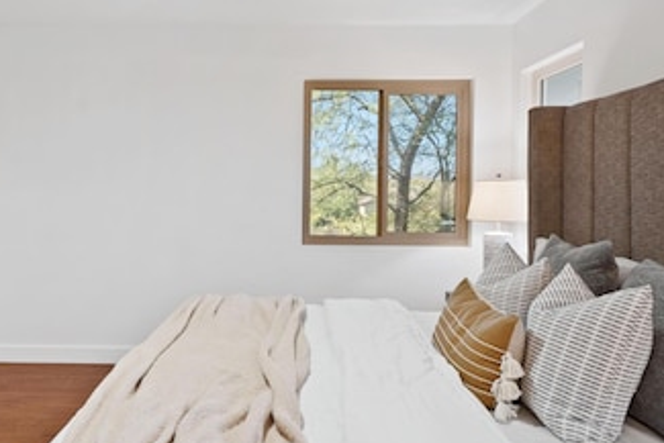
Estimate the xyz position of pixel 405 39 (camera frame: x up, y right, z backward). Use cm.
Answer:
(130, 50, -381)

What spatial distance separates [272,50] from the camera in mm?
3729

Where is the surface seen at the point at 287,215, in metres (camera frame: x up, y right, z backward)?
(0.05, -0.35, -3.83)

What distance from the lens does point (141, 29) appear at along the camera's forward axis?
3.63 meters

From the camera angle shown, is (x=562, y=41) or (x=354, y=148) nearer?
(x=562, y=41)

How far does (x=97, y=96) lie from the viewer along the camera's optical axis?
3.63 meters

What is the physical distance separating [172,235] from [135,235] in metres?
0.27

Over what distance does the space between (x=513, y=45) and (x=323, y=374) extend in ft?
9.60

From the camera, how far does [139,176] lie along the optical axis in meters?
3.72

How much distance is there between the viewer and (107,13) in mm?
3321

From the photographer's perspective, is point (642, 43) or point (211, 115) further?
point (211, 115)

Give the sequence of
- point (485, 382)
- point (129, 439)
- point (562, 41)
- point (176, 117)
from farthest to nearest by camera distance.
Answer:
point (176, 117) > point (562, 41) > point (485, 382) > point (129, 439)

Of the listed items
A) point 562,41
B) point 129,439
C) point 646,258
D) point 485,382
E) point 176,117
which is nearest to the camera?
point 129,439

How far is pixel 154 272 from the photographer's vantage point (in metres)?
3.77

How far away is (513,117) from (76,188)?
3.15m

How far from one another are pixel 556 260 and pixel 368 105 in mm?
2014

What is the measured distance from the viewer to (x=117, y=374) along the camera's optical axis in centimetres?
167

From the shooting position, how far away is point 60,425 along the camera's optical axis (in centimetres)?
278

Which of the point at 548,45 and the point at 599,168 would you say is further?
the point at 548,45

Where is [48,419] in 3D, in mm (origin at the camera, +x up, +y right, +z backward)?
(-1081, -1570, -2824)

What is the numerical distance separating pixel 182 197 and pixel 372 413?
2.64 metres

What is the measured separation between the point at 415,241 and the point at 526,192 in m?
0.90

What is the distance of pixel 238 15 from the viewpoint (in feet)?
11.3
